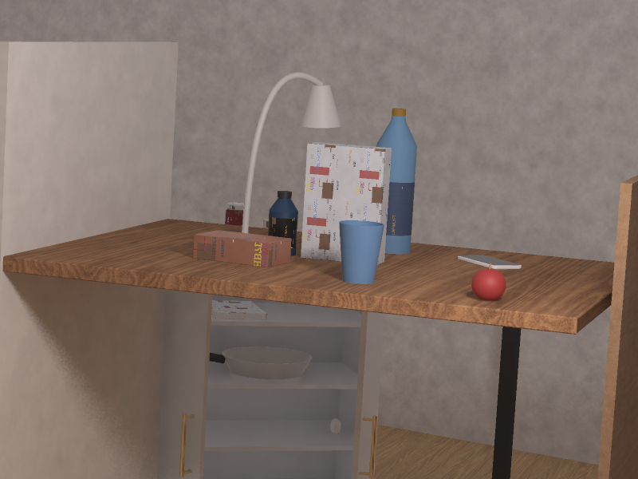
Operator: How long would a straight line from the bottle at (399, 183) to the cup at (360, 250) be?
Options: 1.1 m | 0.5 m
Robot: 0.5 m
Operator: Depth ordering question: the cup at (360, 250) in front of point (287, 156) relative to the camera?
Options: No | Yes
Robot: Yes
Operator: how far apart point (318, 102) and the box at (343, 195)
Options: 0.2 m | 0.1 m | 0.5 m | 0.3 m
Robot: 0.3 m
Operator: How far is the bottle at (399, 183) from where the picture was taken?
Options: 13.0 m | 5.9 m | 8.8 m | 4.0 m
Robot: 4.0 m
Operator: What's the depth to point (69, 45)?
Options: 1.9 m | 3.8 m
Robot: 3.8 m
Operator: Is the box at (343, 195) less than 2 m from the camera?
Options: Yes | No
Robot: No
